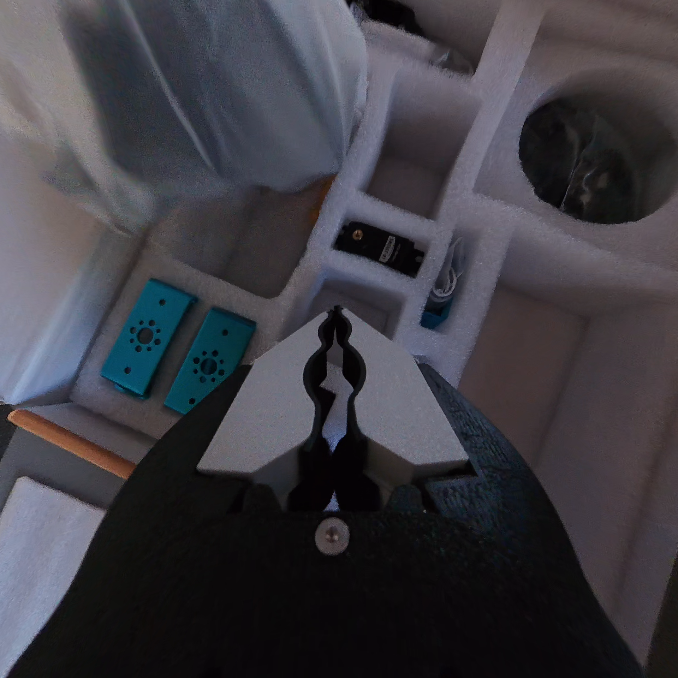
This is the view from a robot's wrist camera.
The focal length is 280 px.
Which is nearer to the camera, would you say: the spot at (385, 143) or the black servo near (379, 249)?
The black servo near (379, 249).
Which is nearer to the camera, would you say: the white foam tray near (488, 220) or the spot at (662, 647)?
The white foam tray near (488, 220).
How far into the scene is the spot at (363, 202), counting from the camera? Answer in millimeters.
153 mm.
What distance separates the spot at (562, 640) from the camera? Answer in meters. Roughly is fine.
0.04 m.
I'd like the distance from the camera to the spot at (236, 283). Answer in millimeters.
166 mm.
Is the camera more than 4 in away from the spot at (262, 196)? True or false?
True.
